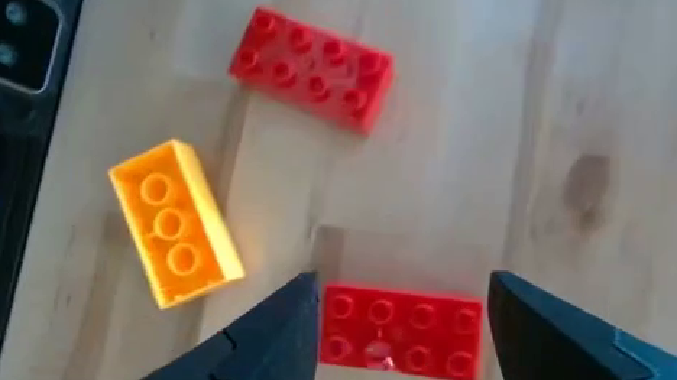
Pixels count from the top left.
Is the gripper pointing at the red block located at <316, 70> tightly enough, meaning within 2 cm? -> no
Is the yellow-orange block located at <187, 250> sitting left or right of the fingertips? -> left
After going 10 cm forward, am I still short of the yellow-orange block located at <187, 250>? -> no
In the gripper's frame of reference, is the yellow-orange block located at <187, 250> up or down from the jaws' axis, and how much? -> down by 29 mm
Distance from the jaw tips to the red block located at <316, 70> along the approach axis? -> approximately 106 mm
